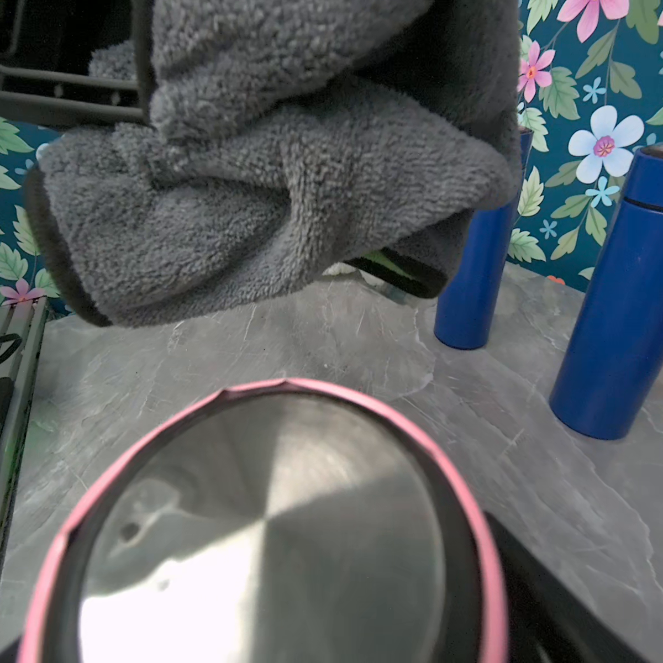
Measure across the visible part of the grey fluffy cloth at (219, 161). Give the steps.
Real size ≈ 14.0 cm
Edge pixels: (39, 164), (518, 157)
Apparent size = √((518 - 39)² + (164 - 157)²) = 479 px
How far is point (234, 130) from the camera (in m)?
0.088
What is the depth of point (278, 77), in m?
0.078
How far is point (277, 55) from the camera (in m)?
0.076
